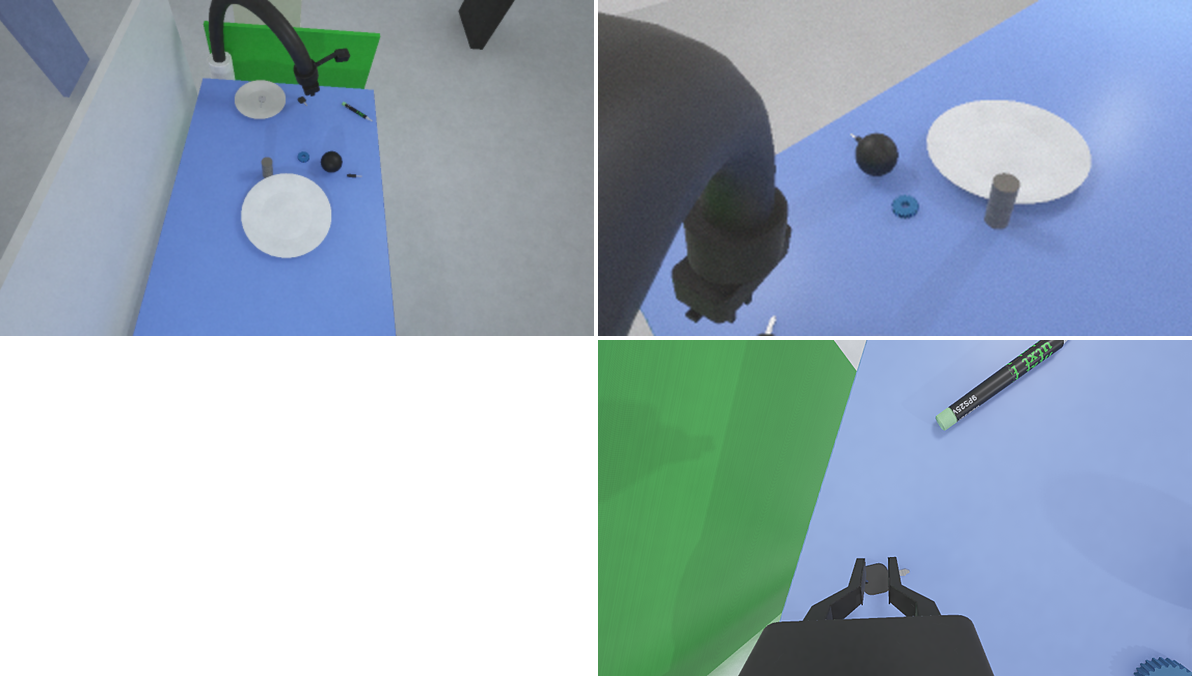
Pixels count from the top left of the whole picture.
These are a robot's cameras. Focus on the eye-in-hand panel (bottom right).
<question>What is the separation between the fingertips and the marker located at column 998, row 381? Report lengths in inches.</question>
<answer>6.3 in in a straight line.</answer>
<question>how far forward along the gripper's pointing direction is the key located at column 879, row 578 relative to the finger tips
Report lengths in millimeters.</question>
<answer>Roughly 34 mm.</answer>
